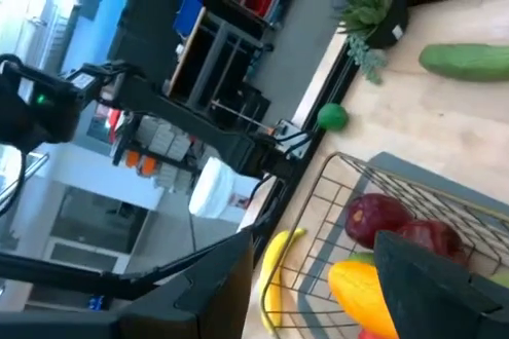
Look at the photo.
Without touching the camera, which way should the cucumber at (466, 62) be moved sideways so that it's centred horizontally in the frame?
left
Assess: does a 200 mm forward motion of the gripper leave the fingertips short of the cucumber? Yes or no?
yes
